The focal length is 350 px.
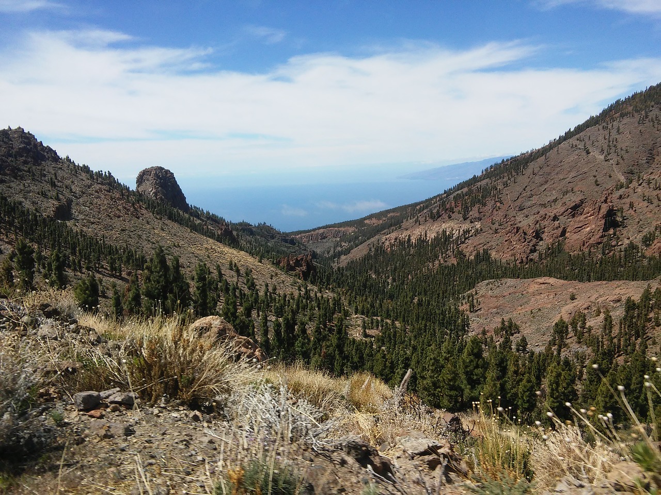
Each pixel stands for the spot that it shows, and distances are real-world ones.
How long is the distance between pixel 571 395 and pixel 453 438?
93.6 ft

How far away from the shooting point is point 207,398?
3.92 meters

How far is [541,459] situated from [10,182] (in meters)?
91.2

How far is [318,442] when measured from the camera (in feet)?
9.95

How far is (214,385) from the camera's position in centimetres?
393

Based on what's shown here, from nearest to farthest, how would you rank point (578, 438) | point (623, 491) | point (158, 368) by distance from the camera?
point (623, 491) → point (578, 438) → point (158, 368)

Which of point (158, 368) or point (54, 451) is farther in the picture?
point (158, 368)

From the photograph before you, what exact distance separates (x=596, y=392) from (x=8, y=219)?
74327 millimetres

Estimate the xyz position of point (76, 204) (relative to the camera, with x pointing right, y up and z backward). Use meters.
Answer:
(-51.39, 8.61, -71.12)

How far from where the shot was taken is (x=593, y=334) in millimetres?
48562

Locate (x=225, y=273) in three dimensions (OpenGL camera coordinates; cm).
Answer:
(-1940, -482, -6500)

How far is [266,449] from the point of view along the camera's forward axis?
8.88 ft

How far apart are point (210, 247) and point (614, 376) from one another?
72.9 metres

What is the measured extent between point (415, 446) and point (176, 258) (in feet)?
99.6

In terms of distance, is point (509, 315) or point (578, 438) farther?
point (509, 315)

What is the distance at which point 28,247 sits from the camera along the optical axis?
30.9 metres

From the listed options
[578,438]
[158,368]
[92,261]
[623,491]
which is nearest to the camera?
[623,491]

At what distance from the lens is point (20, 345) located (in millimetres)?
3363

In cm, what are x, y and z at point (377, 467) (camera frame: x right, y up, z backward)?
(41, -194, -310)

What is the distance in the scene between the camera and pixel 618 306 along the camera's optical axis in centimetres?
5341

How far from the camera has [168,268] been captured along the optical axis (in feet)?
95.5

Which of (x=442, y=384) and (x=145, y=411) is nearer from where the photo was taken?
(x=145, y=411)

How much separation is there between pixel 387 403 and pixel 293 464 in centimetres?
356
